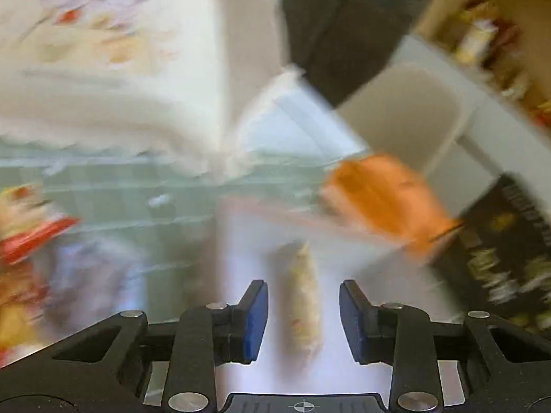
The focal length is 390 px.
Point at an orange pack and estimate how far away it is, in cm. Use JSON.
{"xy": [377, 193], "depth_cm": 43.9}
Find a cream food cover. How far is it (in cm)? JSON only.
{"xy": [100, 24], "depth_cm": 33.9}
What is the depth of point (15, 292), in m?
0.20
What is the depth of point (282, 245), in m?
0.34
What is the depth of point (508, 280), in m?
0.41
